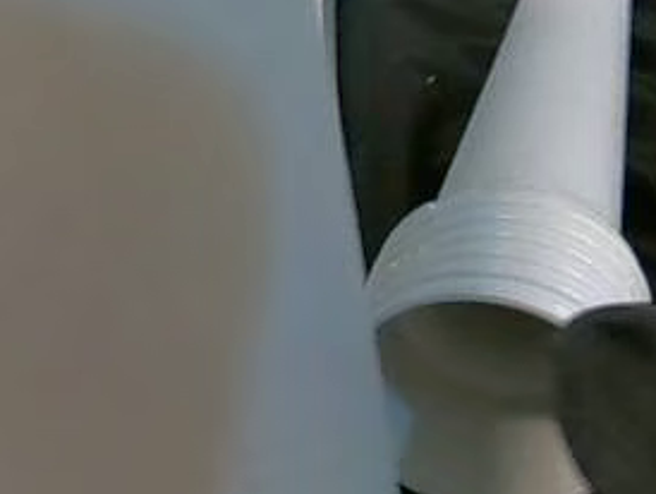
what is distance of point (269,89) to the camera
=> It's roughly 5.5 cm from the lens.
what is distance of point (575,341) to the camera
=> It's roughly 9.8 cm from the lens.
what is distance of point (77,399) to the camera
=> It's roughly 5.2 cm from the lens.
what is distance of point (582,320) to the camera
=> It's roughly 9.9 cm from the lens.
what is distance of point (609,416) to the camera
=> It's roughly 8.7 cm from the lens.
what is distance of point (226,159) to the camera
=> It's roughly 5.3 cm from the lens.
